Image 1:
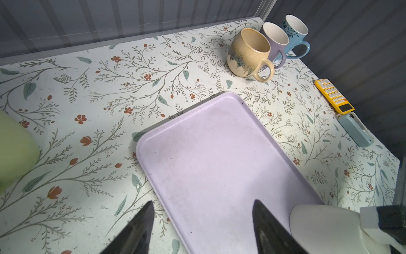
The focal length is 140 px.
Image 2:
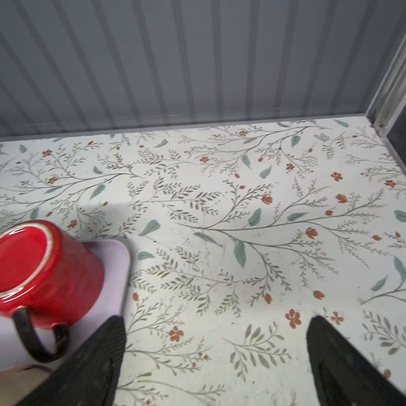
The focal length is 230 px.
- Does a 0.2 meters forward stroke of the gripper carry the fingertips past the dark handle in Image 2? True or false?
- true
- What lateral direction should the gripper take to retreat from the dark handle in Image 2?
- right
